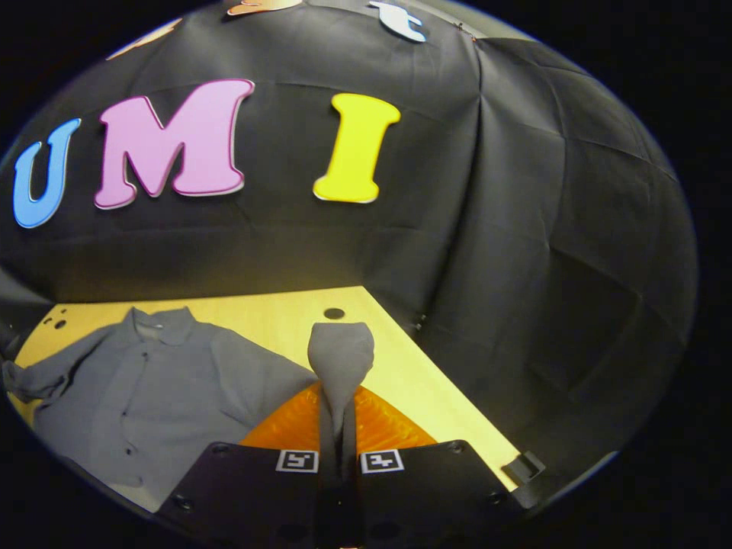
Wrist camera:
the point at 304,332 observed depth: 51 cm.
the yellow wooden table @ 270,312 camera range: 56 cm.
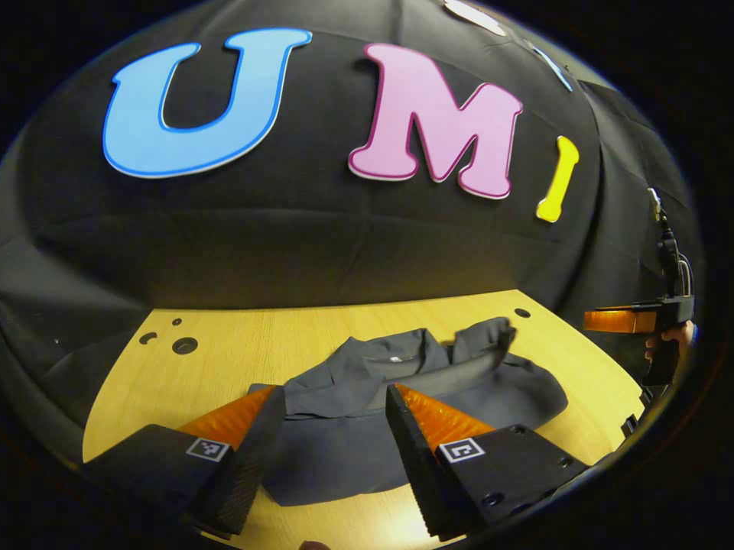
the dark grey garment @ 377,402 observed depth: 32 cm.
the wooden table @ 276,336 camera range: 43 cm.
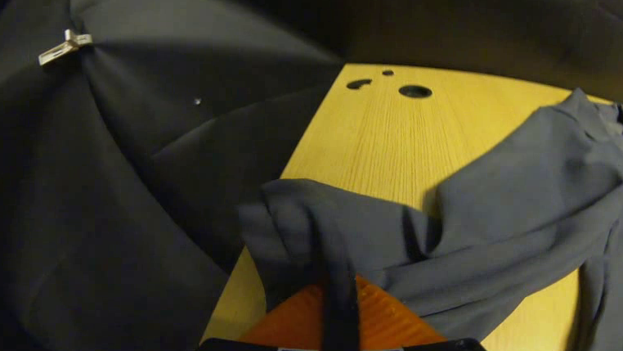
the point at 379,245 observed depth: 17 cm.
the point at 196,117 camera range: 43 cm.
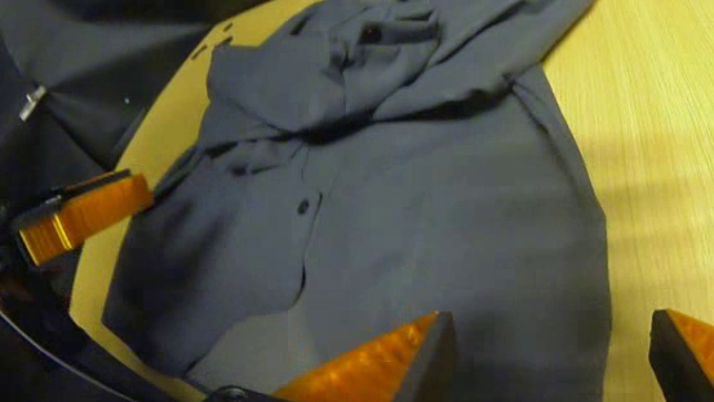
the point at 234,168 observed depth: 44 cm.
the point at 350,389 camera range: 11 cm.
